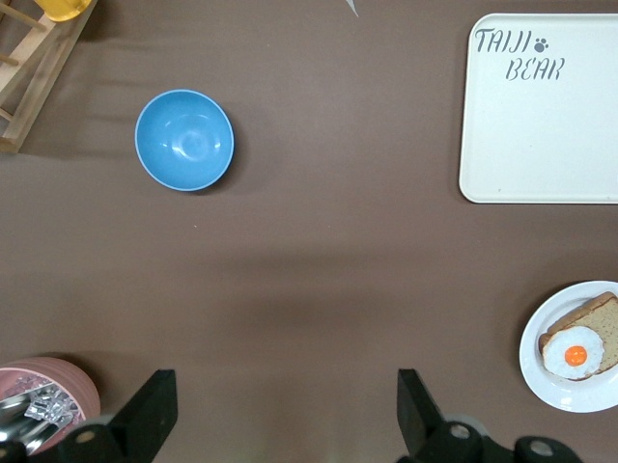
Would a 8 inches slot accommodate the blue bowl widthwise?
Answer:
Yes.
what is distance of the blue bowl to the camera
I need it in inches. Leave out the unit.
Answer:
21.2
